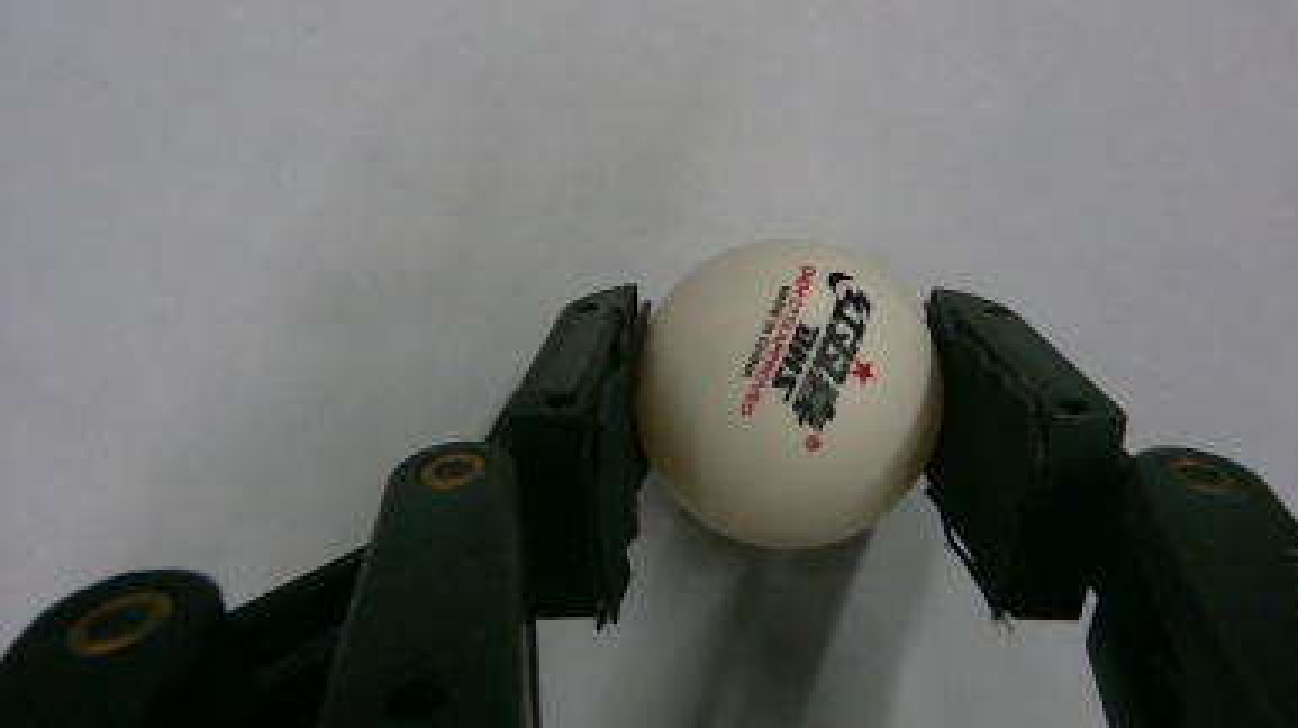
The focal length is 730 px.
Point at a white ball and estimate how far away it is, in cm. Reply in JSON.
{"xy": [787, 382], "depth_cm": 7.0}
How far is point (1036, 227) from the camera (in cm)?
13.5
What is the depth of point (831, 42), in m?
0.14
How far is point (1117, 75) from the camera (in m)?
0.15
